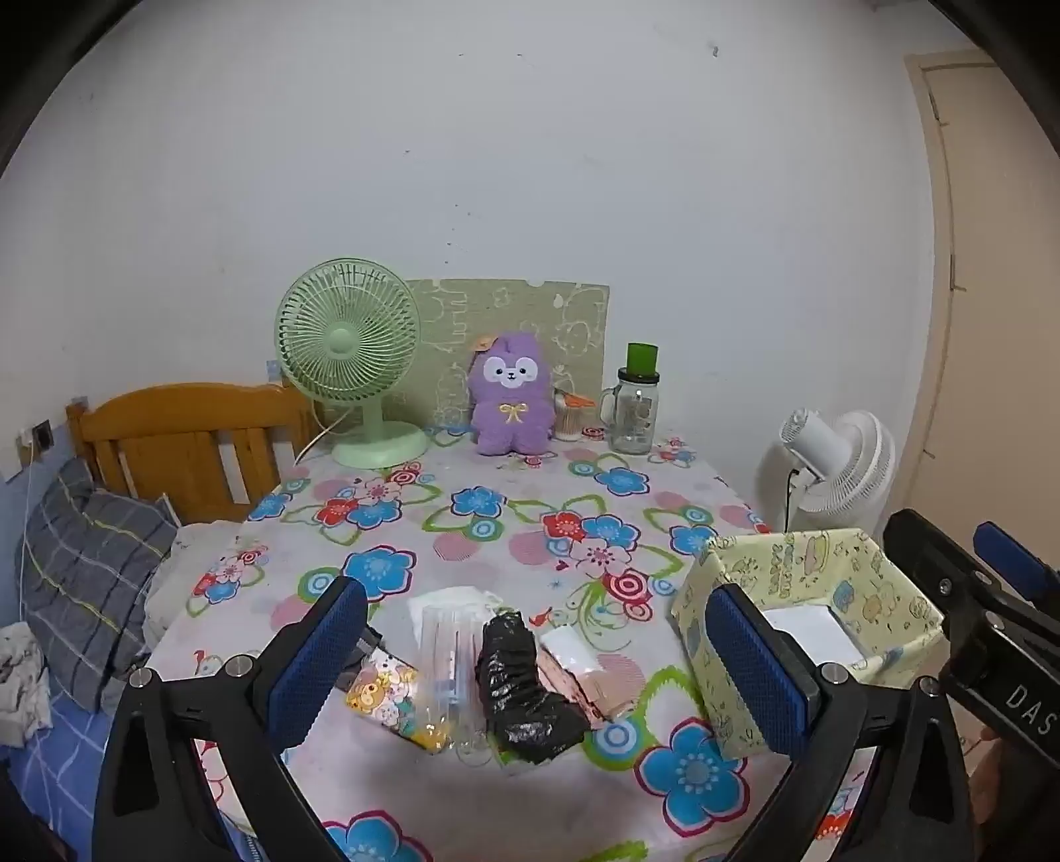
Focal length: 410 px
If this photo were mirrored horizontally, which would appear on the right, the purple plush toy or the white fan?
the purple plush toy
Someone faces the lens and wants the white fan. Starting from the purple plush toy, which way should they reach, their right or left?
left
